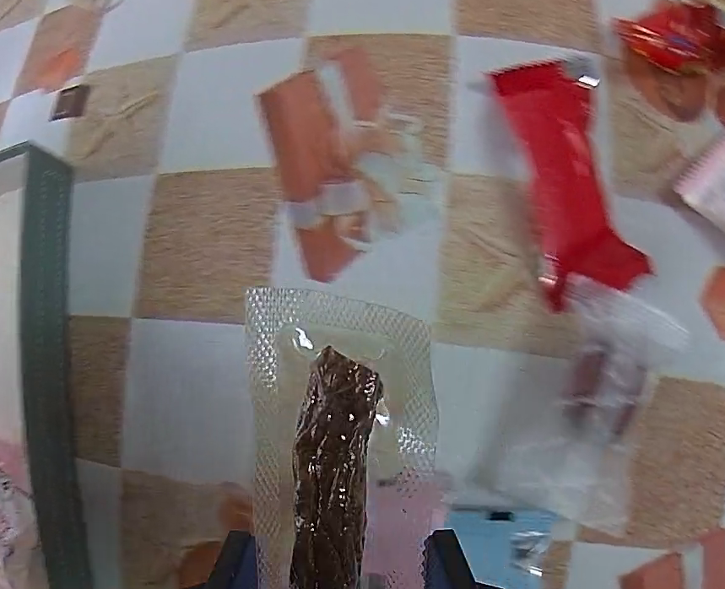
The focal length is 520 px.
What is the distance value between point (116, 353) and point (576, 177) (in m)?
0.191

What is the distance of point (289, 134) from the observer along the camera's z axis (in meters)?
0.204

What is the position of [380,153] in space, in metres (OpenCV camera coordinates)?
(0.007, -0.055, 0.196)

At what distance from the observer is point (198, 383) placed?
19.4cm

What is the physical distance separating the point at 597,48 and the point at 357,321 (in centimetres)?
15.3

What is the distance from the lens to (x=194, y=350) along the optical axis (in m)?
0.197

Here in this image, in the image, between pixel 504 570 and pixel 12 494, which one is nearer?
pixel 504 570

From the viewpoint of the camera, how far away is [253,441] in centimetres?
18.6

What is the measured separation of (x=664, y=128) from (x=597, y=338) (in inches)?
3.85

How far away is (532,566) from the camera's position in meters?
0.158

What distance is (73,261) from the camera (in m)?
0.215

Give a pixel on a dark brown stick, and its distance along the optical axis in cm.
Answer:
[338,492], 11.2 cm

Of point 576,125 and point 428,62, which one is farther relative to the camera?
point 428,62

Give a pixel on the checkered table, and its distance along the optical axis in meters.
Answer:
(200, 257), 0.203 meters

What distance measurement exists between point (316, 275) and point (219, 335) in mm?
44

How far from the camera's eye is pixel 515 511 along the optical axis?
164 mm

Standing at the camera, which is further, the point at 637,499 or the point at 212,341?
the point at 212,341

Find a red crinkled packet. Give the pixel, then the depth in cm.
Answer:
[688, 37], 15.4 cm

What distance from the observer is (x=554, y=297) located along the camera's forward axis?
17.4cm

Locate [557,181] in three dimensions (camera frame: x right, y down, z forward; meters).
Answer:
(0.066, -0.041, 0.168)
